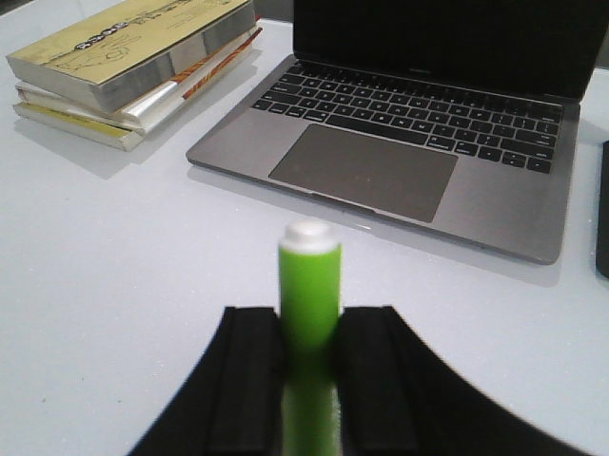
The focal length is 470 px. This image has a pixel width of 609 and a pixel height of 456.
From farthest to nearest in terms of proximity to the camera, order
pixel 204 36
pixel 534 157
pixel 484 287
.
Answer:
pixel 204 36
pixel 534 157
pixel 484 287

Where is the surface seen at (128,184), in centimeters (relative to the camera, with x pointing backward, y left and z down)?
(-40.5, 14.9, -2.8)

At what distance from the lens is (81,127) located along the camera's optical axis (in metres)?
0.448

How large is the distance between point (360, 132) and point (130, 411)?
0.940 feet

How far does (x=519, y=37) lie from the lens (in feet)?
1.414

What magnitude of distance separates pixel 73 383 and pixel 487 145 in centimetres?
35.4

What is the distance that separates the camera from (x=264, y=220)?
0.364 meters

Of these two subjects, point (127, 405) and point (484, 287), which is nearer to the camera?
point (127, 405)

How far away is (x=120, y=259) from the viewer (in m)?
0.344

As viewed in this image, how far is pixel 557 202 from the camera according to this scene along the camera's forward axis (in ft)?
1.144

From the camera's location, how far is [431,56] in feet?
1.554

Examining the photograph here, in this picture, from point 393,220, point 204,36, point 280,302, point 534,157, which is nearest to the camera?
point 280,302

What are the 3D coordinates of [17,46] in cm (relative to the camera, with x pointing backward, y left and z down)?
(-62.0, 37.3, -22.5)

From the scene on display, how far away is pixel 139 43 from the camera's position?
0.441 metres

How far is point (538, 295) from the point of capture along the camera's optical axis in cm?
30.2

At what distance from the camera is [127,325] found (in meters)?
0.304

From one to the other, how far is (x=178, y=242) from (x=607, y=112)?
406 mm

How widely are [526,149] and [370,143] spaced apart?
128 millimetres

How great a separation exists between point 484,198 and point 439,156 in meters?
0.057

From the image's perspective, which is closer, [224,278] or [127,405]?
[127,405]

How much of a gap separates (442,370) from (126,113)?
0.395 metres

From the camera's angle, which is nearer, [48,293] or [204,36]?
[48,293]

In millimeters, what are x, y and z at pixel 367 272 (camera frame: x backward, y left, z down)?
(-323, -46, 38)
